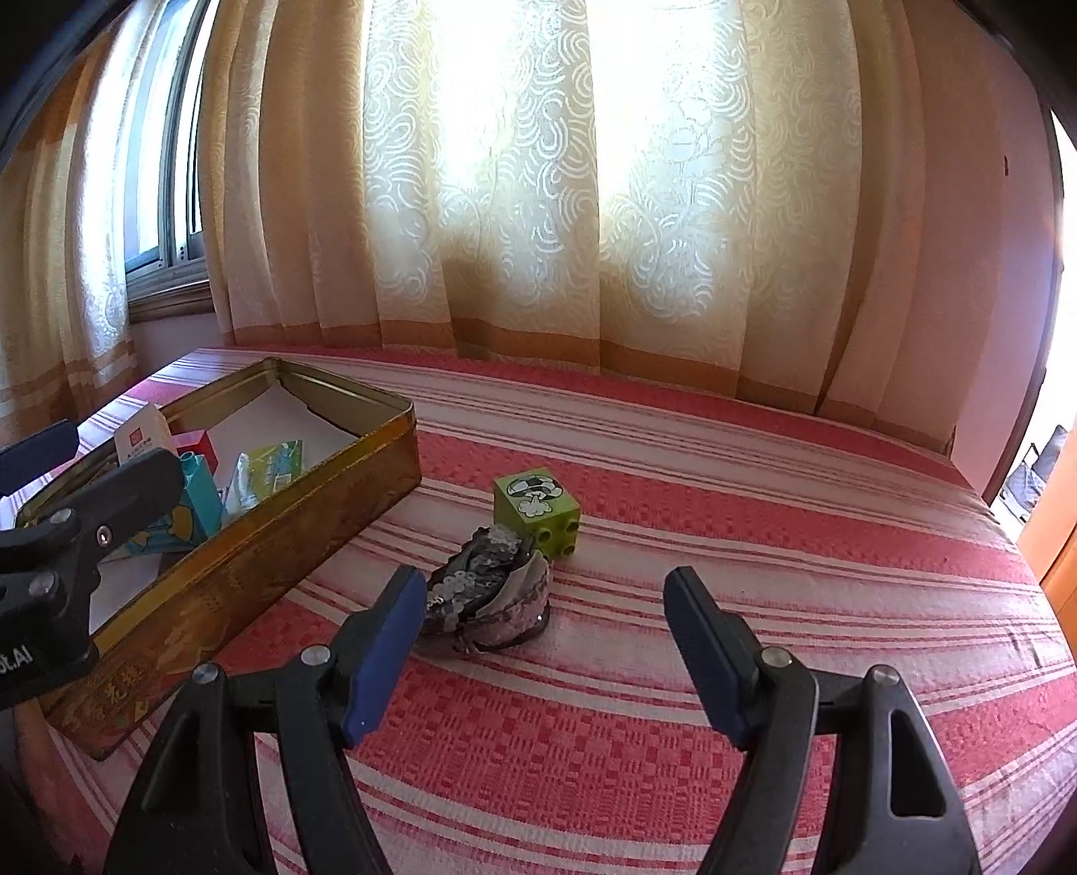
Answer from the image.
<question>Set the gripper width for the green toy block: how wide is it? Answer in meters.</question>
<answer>Approximately 0.049 m</answer>
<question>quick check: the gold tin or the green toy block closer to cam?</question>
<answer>The gold tin</answer>
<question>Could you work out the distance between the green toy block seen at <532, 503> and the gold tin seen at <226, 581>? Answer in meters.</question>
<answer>Approximately 0.152 m</answer>
